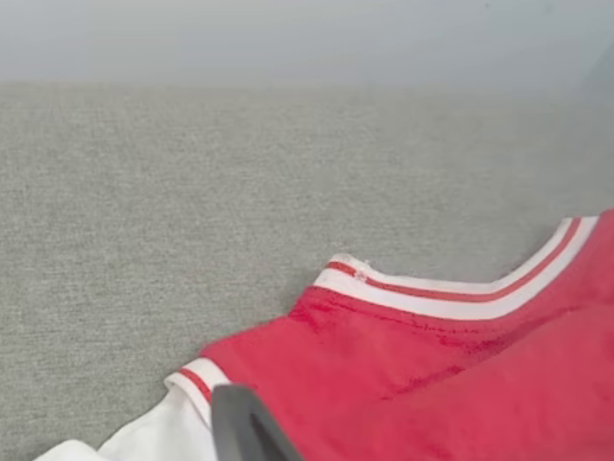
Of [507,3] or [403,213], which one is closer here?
[403,213]

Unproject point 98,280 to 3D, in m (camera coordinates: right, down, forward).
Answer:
(-0.084, 0.020, 0.277)

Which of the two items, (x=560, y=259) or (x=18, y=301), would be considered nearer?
(x=18, y=301)

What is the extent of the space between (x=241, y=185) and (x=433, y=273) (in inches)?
3.76

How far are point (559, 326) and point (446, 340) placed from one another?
0.05m

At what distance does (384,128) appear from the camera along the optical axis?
41.5cm

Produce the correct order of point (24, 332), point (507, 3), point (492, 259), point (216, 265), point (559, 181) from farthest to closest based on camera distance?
point (507, 3) → point (559, 181) → point (492, 259) → point (216, 265) → point (24, 332)

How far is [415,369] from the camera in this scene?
294 millimetres

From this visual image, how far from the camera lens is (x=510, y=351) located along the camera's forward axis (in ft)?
0.99

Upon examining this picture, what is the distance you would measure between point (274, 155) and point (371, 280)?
9.5 centimetres

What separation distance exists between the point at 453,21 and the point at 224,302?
0.49 m

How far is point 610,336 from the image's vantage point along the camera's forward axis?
33.0 centimetres

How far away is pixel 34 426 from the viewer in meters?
0.23

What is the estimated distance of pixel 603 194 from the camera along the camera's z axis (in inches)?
16.99

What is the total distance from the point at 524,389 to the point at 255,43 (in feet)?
1.37

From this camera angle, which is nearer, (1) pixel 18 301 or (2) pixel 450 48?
(1) pixel 18 301

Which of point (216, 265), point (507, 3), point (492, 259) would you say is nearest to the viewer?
point (216, 265)

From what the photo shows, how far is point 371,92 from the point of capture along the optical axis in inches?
17.33

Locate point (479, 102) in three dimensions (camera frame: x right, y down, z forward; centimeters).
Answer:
(9.8, -7.6, 46.7)

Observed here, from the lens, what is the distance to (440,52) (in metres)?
0.72

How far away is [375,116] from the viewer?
0.42 meters

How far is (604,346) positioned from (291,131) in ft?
0.57

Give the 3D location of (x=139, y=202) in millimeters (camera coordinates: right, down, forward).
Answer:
(-75, -14, 314)
